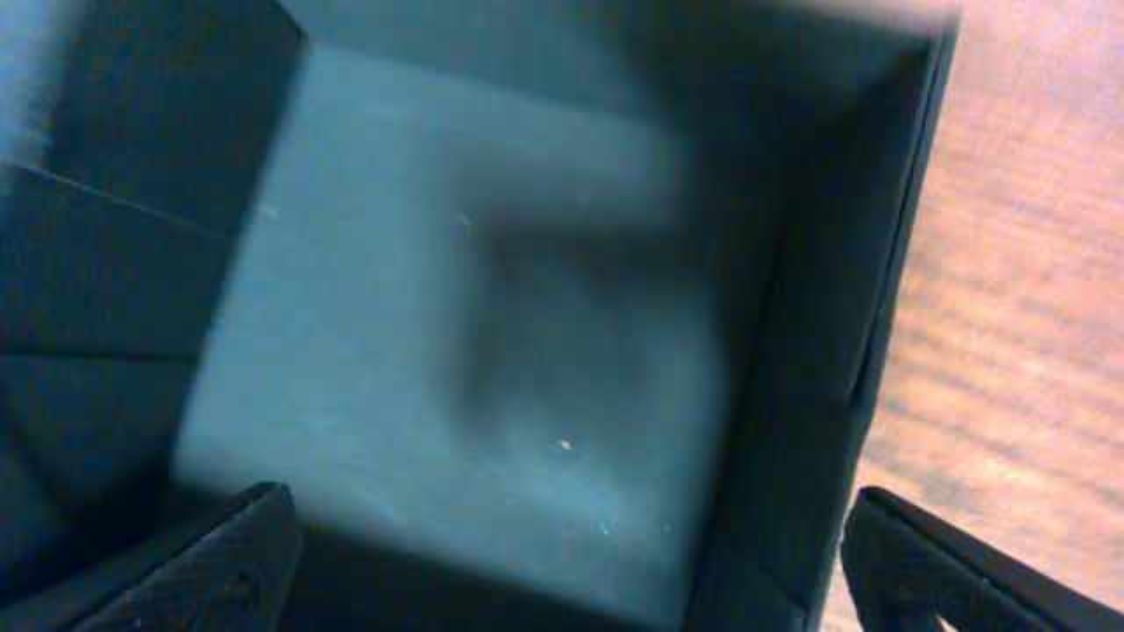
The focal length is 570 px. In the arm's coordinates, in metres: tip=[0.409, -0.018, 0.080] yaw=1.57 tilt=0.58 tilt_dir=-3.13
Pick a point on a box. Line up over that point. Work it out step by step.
Box: at (559, 201)
Where the gripper would land: (566, 455)
Gap right in the image ≈ -0.002 m
Gap up in the image ≈ 0.084 m
Image right, in the arm's axes = (cos(yaw), sin(yaw)) = (cos(1.57), sin(1.57)) = (0.001, 1.000)
Image up, in the arm's axes = (-sin(yaw), cos(yaw)) = (-1.000, 0.001)
Move = gap right · image right + gap up · image up = -0.002 · (0.001, 1.000) + 0.084 · (-1.000, 0.001) = (-0.084, -0.002) m
Goal = tip + move = (0.409, -0.018) + (-0.084, -0.002) = (0.325, -0.020) m
Length of the move = √((-0.084)² + (-0.002)²) = 0.084 m
Lined up to begin with (within 0.02 m)? 0.084 ≥ 0.02, so no
